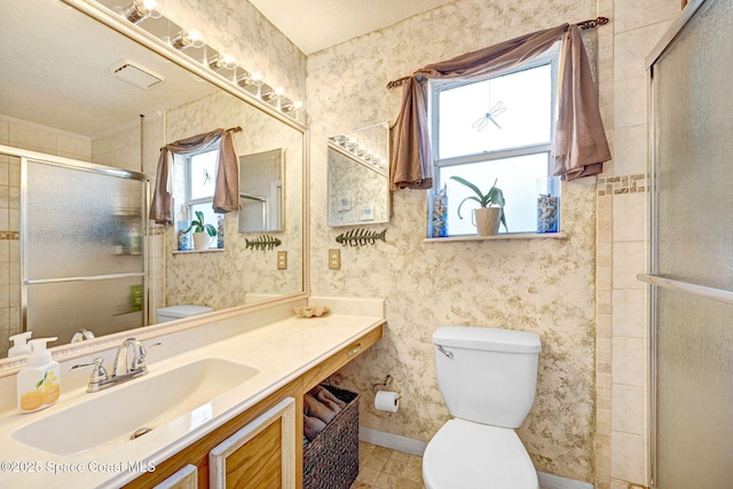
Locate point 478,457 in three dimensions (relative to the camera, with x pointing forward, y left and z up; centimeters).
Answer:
(108, -41, -78)

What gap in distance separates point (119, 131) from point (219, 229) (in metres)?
0.53

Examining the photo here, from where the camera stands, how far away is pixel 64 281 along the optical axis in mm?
937

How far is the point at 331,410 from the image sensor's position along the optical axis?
4.75 ft

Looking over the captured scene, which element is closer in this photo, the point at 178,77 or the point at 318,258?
the point at 178,77

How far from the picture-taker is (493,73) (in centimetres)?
149

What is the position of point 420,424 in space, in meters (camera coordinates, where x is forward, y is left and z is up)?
(1.65, -0.30, -1.00)

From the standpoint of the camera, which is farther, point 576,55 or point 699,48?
point 576,55

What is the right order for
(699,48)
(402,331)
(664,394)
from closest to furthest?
(699,48) → (664,394) → (402,331)

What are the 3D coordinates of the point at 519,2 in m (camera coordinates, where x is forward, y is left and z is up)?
(1.43, -0.74, 1.17)

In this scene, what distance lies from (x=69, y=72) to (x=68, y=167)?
315 mm

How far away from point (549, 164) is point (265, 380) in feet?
5.05

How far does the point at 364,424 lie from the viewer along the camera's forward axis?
5.92 ft

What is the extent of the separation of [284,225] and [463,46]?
1385mm

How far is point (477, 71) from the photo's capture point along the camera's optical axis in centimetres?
147

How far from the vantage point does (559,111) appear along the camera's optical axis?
4.23 ft

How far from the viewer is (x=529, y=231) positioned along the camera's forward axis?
147 cm

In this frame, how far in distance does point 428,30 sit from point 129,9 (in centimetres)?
135

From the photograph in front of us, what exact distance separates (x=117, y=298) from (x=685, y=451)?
2.03 m

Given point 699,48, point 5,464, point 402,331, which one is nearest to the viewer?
point 5,464

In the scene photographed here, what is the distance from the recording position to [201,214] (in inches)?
53.5

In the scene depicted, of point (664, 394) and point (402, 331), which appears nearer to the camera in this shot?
point (664, 394)

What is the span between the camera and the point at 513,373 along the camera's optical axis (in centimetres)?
127
